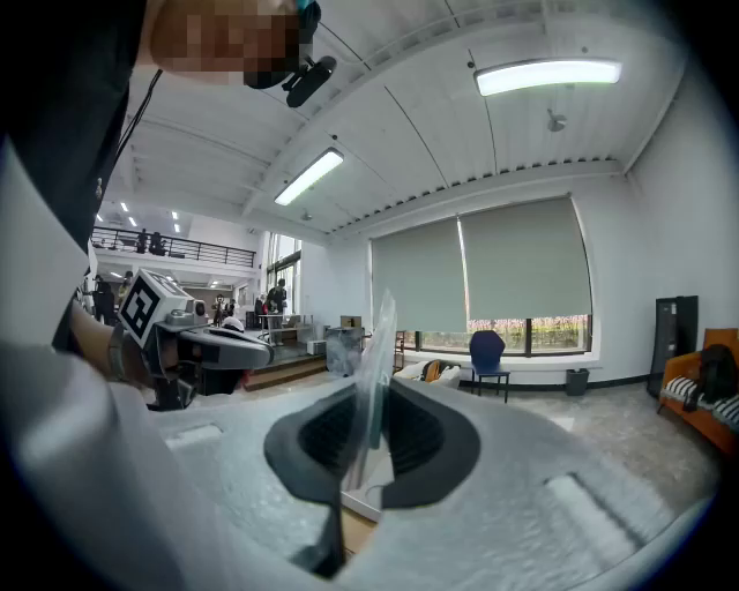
What's farther from the viewpoint: pixel [452, 236] or pixel [326, 291]?
That would be pixel [326, 291].
Which object has the greater depth, pixel [492, 197] or pixel [359, 236]?
Pixel [359, 236] is the farther one.
Calculate the distance from pixel [359, 236] to pixel [372, 184].
1.35 meters or so.
Find which of pixel [360, 192] and pixel [285, 331] lies farther from the camera.
Pixel [285, 331], I'd say.
how far is it pixel [285, 331] to pixel [326, 291]
About 1.52 meters apart.
